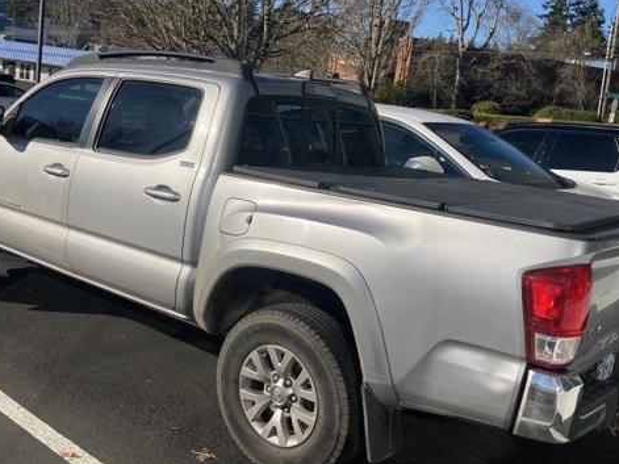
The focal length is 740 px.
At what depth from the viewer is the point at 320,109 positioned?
459 cm

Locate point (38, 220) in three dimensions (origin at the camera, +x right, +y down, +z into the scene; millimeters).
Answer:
(-1753, -77, 4694)

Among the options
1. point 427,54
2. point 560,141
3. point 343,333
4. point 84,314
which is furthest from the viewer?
point 427,54

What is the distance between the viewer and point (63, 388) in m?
4.23

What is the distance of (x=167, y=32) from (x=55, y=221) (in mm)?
13068

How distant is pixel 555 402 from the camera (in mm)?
2745

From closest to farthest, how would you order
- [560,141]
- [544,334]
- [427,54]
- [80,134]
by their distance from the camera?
[544,334]
[80,134]
[560,141]
[427,54]

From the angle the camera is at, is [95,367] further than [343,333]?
Yes

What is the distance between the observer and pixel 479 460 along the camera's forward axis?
12.8 ft

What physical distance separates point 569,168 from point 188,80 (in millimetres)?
5933

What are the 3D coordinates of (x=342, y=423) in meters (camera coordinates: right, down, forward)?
(0.14, 0.84, 3.22)

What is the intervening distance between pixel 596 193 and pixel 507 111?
43.5 m

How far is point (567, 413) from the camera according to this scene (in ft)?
9.14

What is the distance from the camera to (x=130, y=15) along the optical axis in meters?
17.2

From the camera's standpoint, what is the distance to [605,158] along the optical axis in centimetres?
866

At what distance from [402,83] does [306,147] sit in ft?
137

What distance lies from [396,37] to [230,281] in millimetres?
18529

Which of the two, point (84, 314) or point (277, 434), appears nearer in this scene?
point (277, 434)

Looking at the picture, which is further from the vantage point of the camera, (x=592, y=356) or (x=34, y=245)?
(x=34, y=245)

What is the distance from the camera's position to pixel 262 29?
1622 centimetres

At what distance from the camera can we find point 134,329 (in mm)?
5279

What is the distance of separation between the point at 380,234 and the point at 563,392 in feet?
3.01

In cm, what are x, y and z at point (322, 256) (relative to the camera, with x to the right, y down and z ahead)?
(6, 11, 321)
